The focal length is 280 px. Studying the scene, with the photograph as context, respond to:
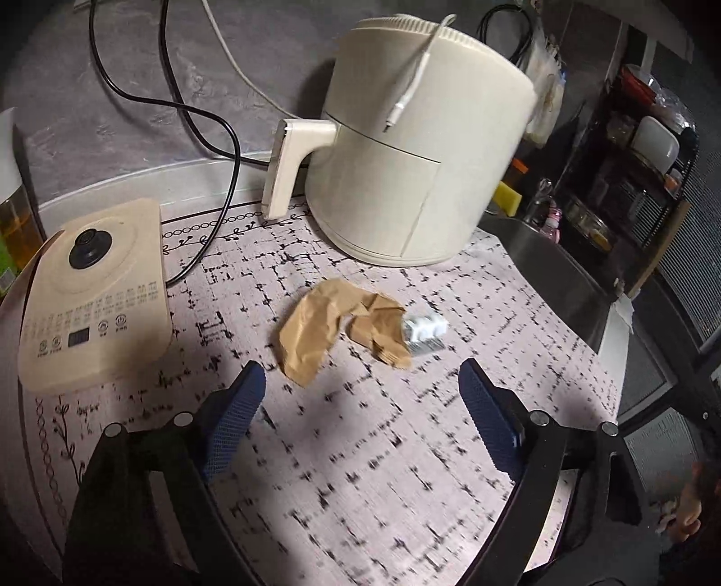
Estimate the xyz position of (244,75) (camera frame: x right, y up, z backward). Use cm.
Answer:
(-14.3, 26.2, -24.3)

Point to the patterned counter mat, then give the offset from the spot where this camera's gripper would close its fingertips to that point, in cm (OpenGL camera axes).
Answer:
[360,450], offset (0.1, -7.8, -3.9)

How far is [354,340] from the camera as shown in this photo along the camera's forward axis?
0.232m

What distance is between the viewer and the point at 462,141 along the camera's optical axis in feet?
0.663

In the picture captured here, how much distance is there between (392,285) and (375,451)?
175 millimetres

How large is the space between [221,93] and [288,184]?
0.166 m

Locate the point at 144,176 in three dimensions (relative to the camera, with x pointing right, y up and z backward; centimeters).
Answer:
(-27.3, 14.2, -25.1)

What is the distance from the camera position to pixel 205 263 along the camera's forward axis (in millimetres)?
248

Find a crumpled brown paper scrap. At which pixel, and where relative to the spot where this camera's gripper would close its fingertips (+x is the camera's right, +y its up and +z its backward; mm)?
(325, 328), offset (-25, 7, -65)

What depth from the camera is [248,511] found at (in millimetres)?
119

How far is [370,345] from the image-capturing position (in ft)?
0.756

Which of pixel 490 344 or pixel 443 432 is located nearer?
pixel 443 432

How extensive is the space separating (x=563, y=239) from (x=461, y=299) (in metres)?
0.497

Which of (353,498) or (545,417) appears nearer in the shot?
(545,417)

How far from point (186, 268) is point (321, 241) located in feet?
0.511

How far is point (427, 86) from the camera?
6.54 inches

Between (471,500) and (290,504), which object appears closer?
(290,504)

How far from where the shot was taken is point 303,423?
17.4 centimetres

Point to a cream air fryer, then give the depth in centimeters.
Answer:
(423, 149), 20.6 centimeters

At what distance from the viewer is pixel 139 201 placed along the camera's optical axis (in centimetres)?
24.4
